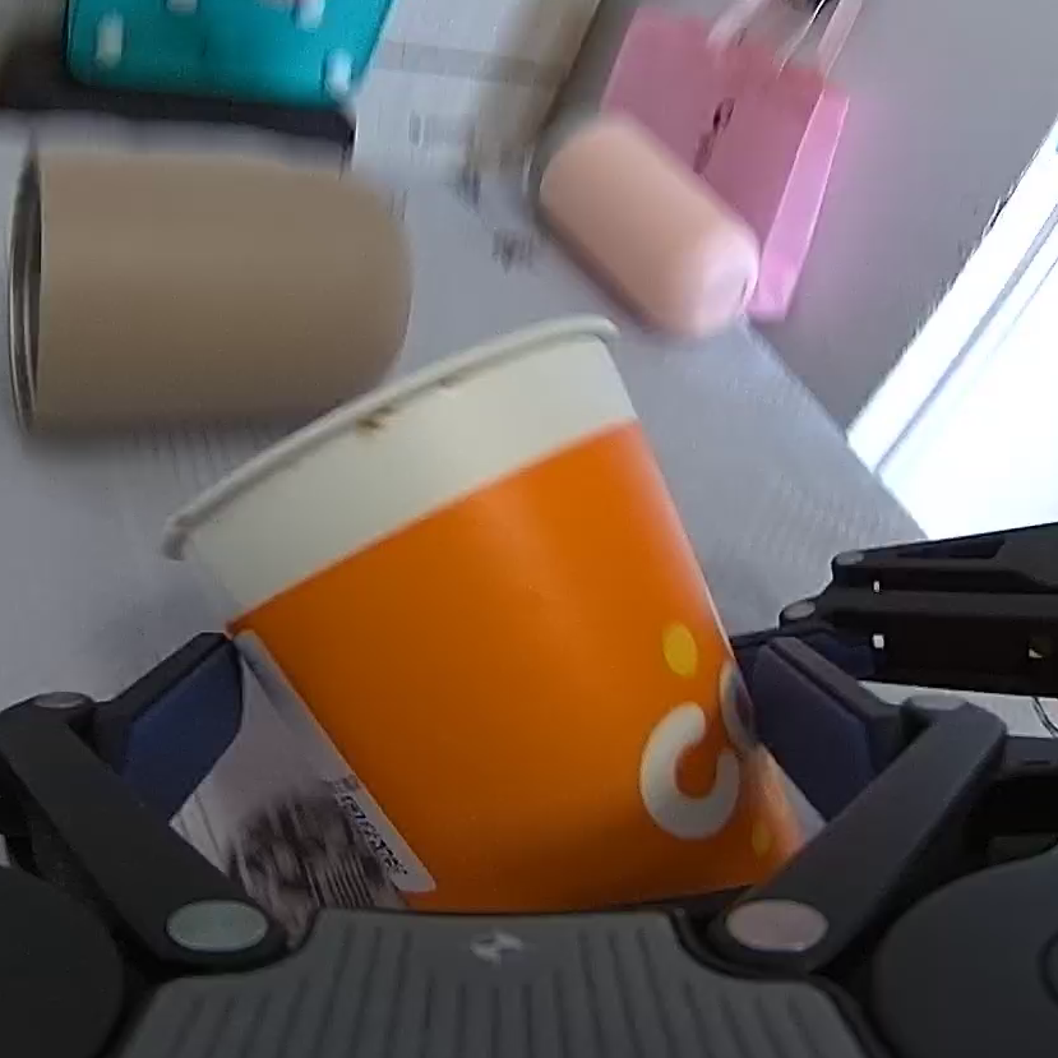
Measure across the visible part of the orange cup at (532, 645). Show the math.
True size ≈ 6.4 cm
Edges: (307, 729), (703, 582)
Apparent size = sqrt((703 - 307)^2 + (729 - 582)^2) = 422 px
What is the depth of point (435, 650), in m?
0.127
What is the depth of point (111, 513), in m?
0.232
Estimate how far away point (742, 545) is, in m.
0.327
